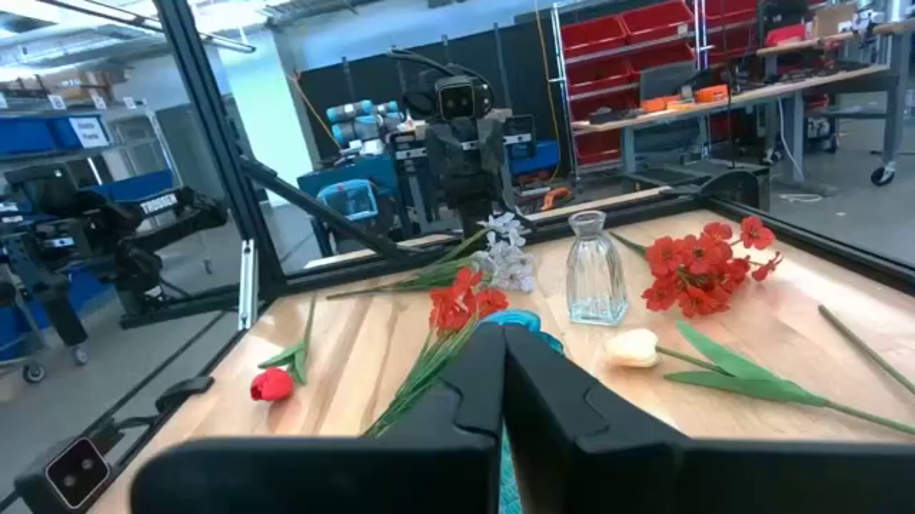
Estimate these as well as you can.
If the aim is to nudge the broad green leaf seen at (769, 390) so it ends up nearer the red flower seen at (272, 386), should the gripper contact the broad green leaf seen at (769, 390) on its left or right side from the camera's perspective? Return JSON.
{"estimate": "right"}

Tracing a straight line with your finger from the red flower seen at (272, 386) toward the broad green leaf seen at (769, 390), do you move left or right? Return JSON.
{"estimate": "right"}

